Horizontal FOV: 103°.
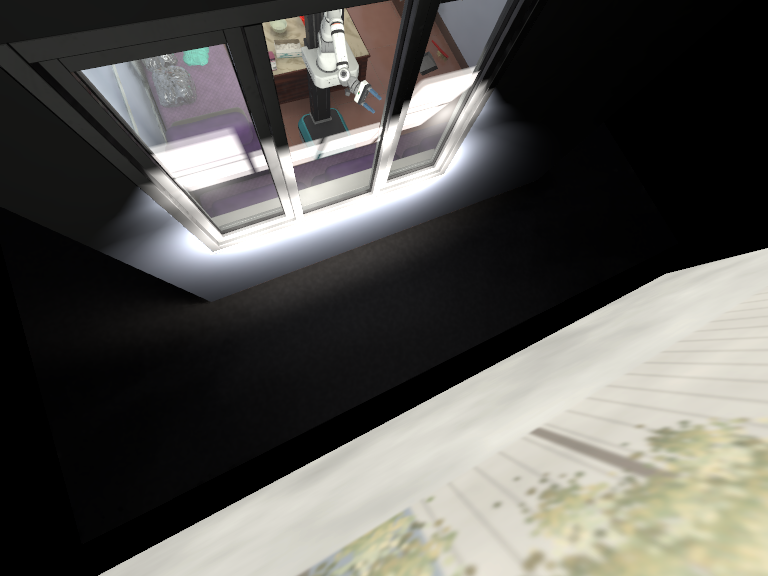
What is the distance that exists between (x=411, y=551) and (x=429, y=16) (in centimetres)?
183.3

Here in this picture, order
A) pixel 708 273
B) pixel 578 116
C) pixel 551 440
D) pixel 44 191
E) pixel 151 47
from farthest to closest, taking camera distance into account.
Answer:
pixel 708 273 → pixel 578 116 → pixel 551 440 → pixel 44 191 → pixel 151 47

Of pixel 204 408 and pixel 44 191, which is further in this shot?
pixel 204 408

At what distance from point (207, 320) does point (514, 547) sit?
262.7 cm

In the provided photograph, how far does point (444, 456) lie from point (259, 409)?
5.390 feet

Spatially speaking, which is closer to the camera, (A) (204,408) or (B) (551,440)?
(B) (551,440)

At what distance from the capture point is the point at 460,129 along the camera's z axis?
5.852 feet

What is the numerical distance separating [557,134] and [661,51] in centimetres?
68.9

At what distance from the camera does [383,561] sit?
3.552 feet

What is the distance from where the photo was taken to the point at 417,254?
3082 millimetres

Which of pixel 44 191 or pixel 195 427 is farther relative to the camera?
pixel 195 427

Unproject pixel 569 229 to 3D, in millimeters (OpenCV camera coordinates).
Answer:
(2090, -659, 3440)

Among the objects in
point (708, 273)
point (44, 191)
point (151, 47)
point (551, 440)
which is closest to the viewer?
point (151, 47)

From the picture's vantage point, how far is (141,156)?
3.449ft

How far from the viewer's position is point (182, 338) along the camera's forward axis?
257.6 cm

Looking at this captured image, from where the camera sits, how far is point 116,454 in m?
2.329

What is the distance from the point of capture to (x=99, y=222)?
122.7cm

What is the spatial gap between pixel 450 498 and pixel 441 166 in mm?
1928

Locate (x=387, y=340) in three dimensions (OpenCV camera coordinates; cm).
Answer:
(3.3, 48.9, 284.4)

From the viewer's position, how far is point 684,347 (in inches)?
64.37

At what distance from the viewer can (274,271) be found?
262.2 cm

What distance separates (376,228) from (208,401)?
2013 millimetres

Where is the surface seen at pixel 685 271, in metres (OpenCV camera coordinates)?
(3.254, -0.178, 3.295)
